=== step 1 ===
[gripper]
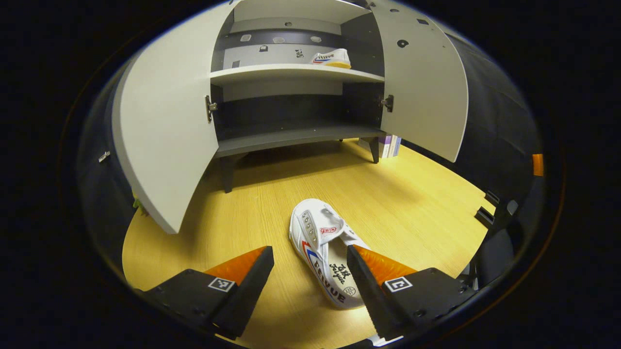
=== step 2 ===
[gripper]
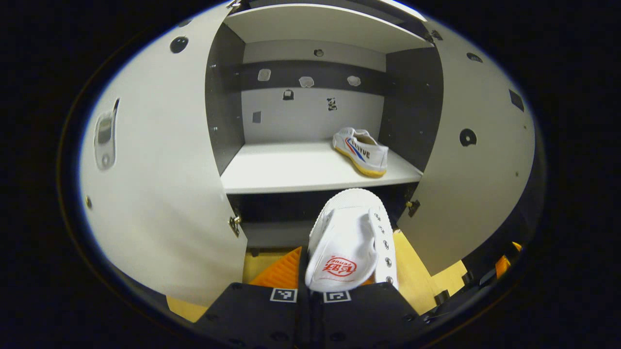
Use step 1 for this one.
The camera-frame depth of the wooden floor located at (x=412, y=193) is 350 mm.
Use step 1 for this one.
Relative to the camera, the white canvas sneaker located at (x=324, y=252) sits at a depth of 175 mm.
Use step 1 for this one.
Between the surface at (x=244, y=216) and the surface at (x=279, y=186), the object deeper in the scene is the surface at (x=279, y=186).
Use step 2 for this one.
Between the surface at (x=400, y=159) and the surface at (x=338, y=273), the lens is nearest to the surface at (x=338, y=273).
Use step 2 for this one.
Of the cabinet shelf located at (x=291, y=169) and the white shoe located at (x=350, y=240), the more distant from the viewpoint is the cabinet shelf.
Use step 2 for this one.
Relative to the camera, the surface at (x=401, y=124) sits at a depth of 388 mm.
